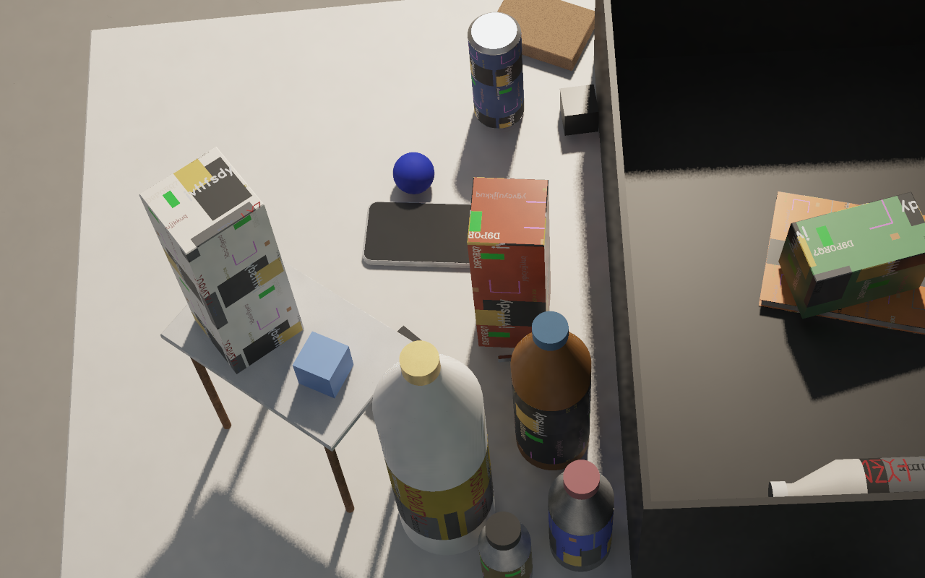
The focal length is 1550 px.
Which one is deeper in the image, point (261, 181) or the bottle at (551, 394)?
point (261, 181)
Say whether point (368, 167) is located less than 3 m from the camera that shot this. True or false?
true
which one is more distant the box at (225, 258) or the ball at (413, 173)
the ball
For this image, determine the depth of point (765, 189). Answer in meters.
1.57 m
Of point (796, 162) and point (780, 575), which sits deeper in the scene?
point (796, 162)
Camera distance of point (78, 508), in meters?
1.45 m
